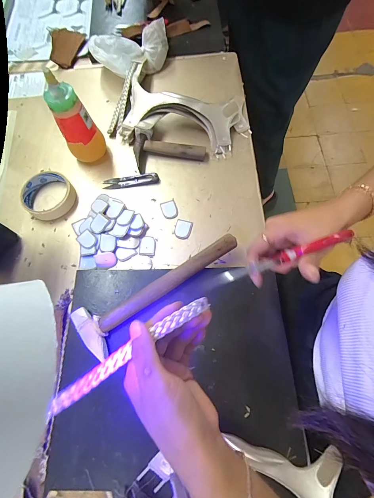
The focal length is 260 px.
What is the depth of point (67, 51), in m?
0.598
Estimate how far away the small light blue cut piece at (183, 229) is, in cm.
43.7
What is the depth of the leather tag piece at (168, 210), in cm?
45.2
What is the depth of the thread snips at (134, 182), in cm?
47.3
